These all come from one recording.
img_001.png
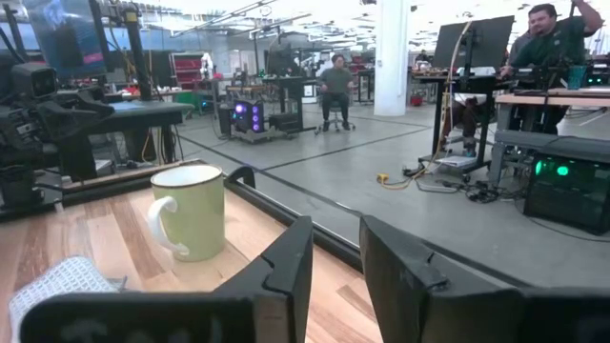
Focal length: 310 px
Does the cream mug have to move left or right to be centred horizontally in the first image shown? Right.
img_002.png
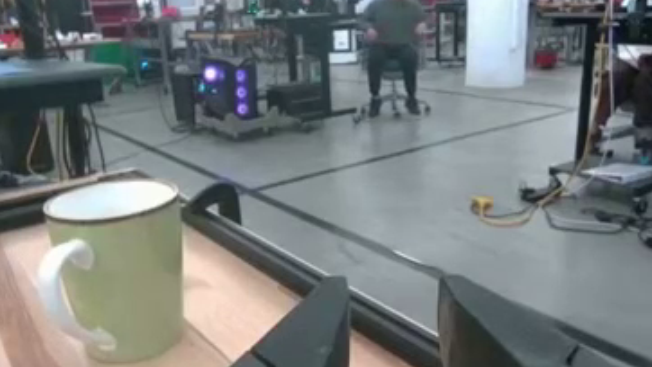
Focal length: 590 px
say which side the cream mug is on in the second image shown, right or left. Left.
